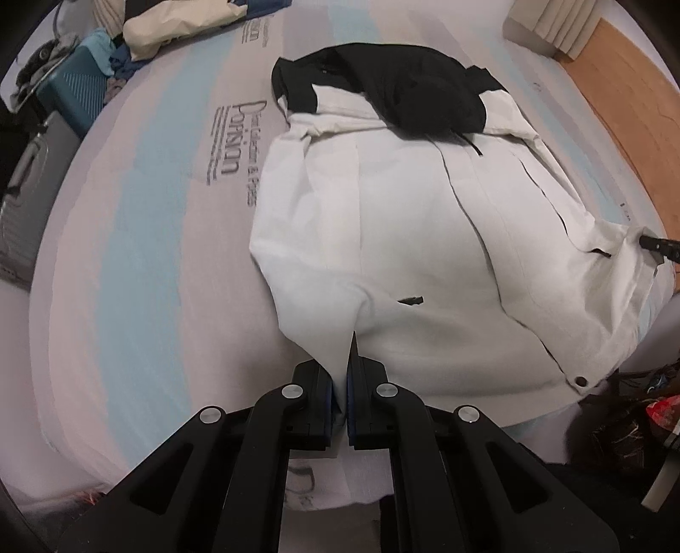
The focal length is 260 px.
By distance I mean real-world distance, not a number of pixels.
Point (267, 367) and point (148, 125) sit about 52.4 centimetres from each other.
Looking at point (522, 227) and point (267, 367), the camera sits closer to point (267, 367).
The z-distance from the camera to point (140, 370) is 22.1 centimetres.
Measured from the camera, point (148, 125) is 35.5 centimetres away.
From where the picture was taken, point (318, 147) is about 31.4 centimetres away.
Along the camera's viewing axis, point (184, 180) is 30.6 centimetres out.
